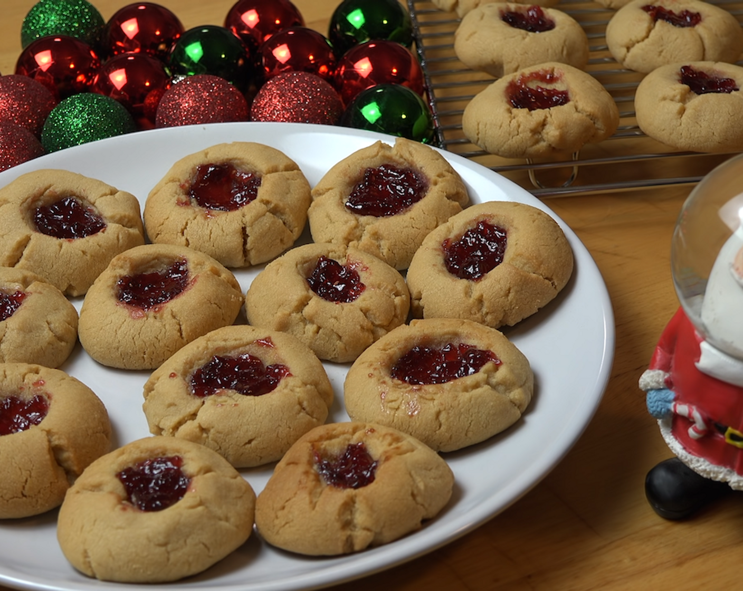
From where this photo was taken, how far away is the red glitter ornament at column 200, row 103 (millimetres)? 536
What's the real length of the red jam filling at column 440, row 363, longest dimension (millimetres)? 33
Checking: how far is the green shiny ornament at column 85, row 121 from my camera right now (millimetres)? 529
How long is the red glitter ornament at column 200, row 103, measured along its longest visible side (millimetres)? 35
